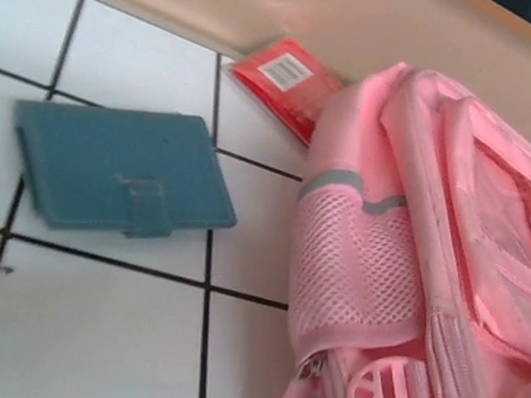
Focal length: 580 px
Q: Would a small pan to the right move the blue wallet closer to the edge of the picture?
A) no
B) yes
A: B
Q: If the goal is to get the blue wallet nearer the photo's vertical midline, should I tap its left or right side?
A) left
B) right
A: A
